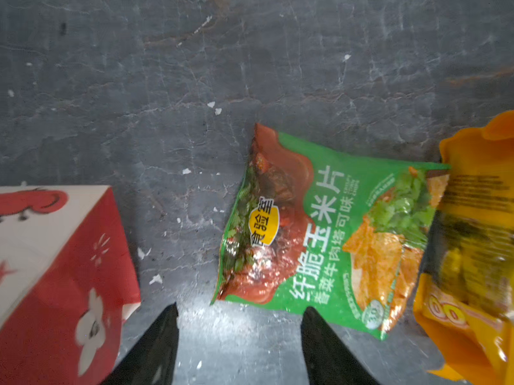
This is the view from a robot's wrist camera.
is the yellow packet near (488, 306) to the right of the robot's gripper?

Yep.

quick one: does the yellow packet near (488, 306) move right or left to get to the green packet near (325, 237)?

Left.

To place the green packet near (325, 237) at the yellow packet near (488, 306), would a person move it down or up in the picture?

Down.

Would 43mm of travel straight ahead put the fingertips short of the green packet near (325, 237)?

Yep.

